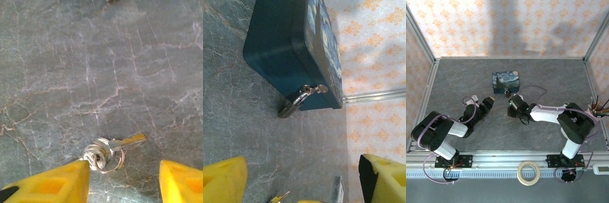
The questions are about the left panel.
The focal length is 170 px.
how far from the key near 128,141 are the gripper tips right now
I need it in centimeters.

2.3 cm from the fingertips.

